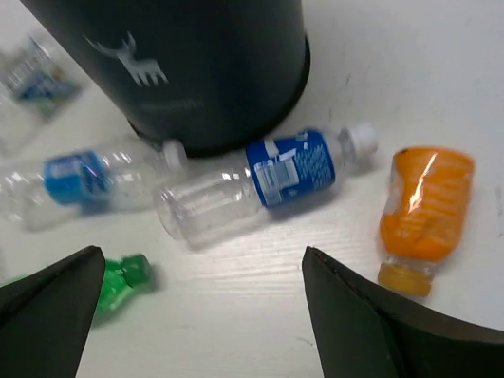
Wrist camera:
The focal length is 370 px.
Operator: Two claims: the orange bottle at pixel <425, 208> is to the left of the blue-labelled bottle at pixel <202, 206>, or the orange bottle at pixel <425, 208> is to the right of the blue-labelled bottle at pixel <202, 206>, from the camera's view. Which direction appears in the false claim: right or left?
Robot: Left
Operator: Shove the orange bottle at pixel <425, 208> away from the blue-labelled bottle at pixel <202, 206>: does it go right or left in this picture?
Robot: Right
